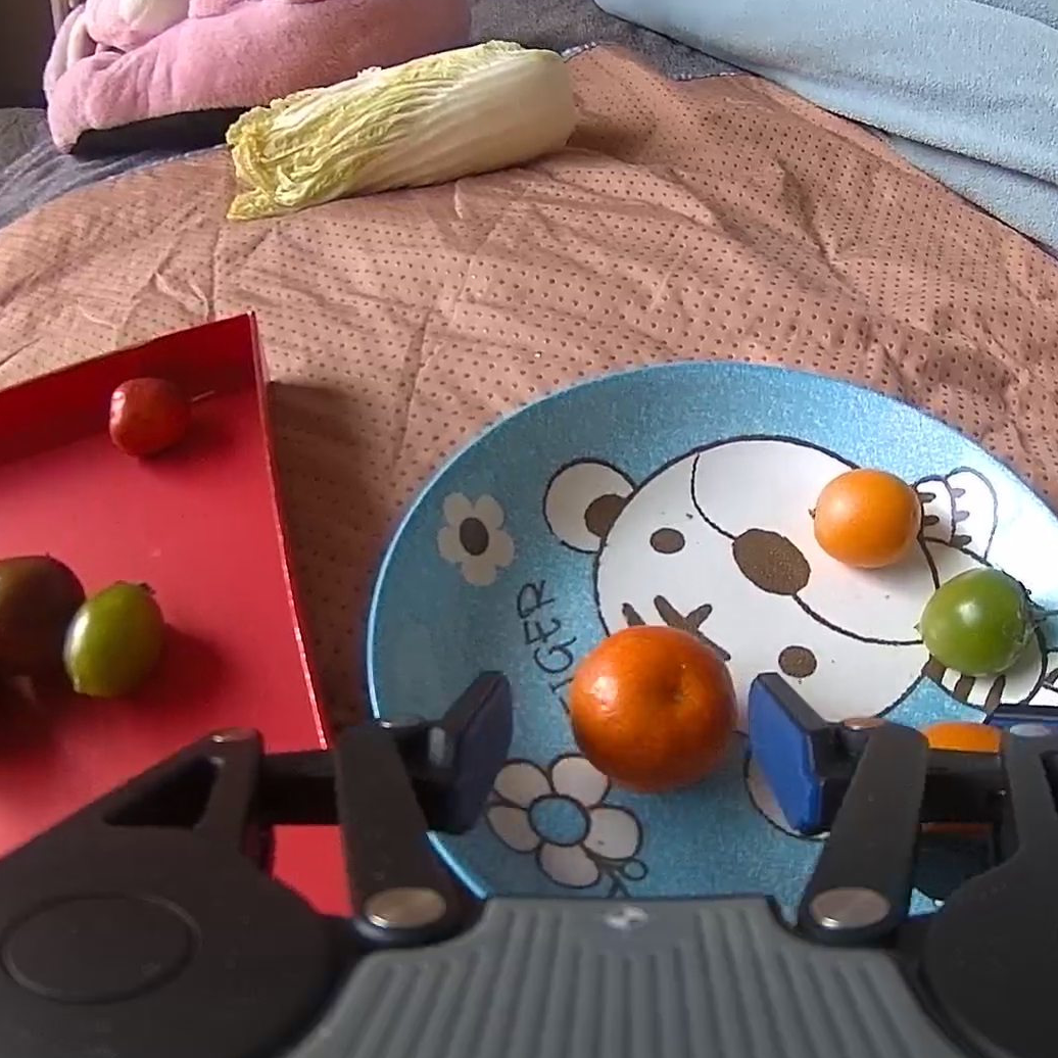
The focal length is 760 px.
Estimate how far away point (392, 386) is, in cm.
27.9
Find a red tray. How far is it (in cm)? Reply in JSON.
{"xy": [47, 511], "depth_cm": 22.2}
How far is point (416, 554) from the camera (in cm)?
19.6
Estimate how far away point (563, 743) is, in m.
0.185
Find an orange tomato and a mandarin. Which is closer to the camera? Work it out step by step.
Orange tomato: at (866, 519), depth ≈ 21.5 cm
Mandarin: at (652, 705), depth ≈ 15.9 cm
Comparison: 15.9 < 21.5
Answer: mandarin
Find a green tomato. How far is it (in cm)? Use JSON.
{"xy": [113, 638], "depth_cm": 16.6}
